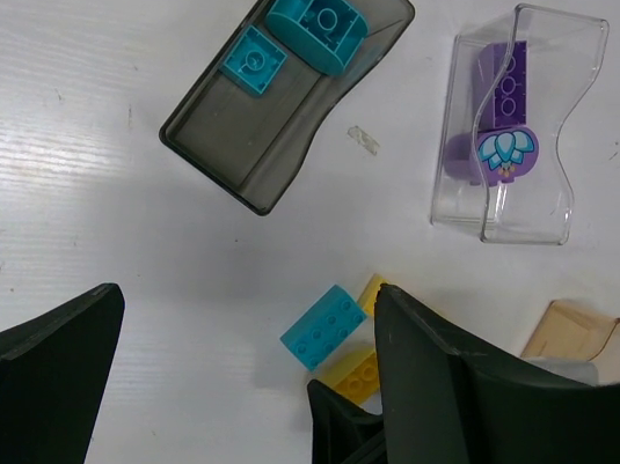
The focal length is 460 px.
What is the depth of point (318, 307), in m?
0.36
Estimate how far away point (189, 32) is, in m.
0.30
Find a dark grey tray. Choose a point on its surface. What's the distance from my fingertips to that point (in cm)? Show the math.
Where the fingertips would meet: at (234, 297), depth ~ 14.9 cm
Dark grey tray: at (264, 137), depth ~ 33.2 cm
Forward = object depth - fingertip depth = 33.2 - 14.9 = 18.3 cm
Right of the fingertips ~ 1.5 cm
Down from the fingertips ~ -9.6 cm
Straight-line distance = sqrt(forward**2 + right**2 + down**2) = sqrt(18.3**2 + 1.5**2 + (-9.6)**2) = 20.7 cm
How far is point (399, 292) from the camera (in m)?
0.13
